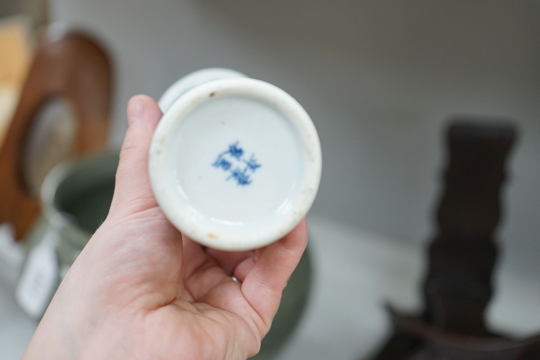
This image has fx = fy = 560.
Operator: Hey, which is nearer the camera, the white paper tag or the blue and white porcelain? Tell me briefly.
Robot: The blue and white porcelain, it seems.
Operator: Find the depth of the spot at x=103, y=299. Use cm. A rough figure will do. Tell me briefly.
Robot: Roughly 23 cm from the viewpoint.
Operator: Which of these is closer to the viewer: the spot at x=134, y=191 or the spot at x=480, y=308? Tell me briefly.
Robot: It looks like the spot at x=134, y=191 is nearer.
